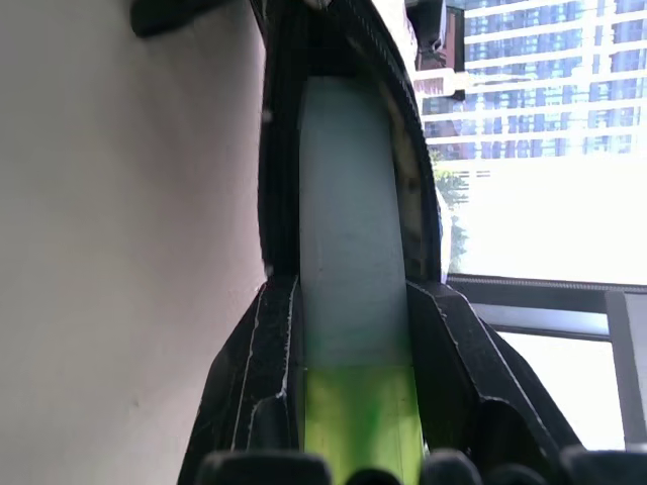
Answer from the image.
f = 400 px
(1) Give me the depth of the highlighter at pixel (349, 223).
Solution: Around 0.091 meters
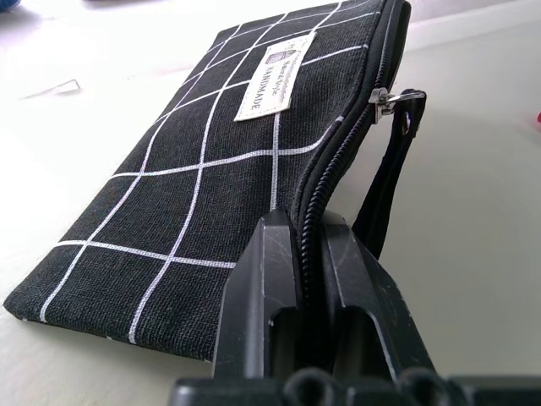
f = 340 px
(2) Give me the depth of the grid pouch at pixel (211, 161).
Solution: Around 0.135 meters
